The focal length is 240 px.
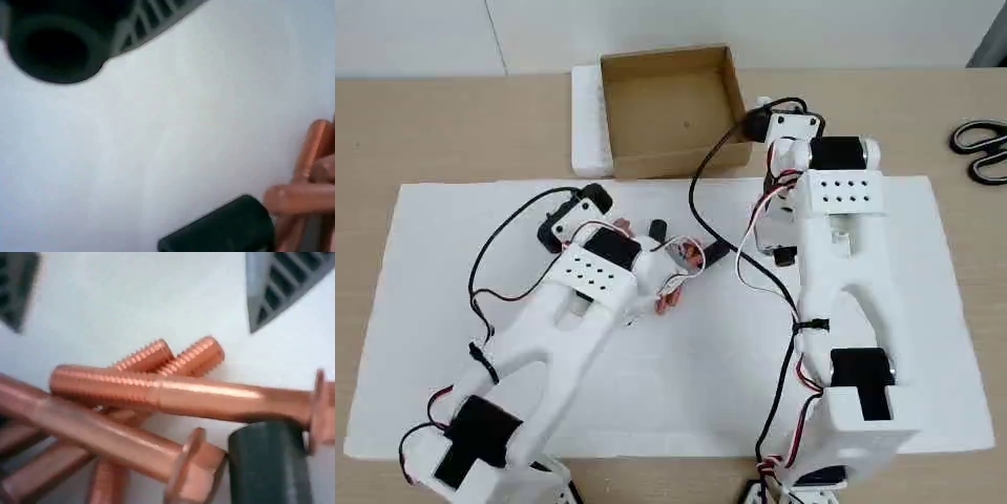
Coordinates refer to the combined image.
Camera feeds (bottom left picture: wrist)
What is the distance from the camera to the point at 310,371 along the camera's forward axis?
0.175 metres

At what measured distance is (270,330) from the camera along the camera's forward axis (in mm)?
160

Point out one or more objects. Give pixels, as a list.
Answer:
- black sleeve (267, 462)

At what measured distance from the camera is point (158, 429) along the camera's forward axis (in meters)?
0.179
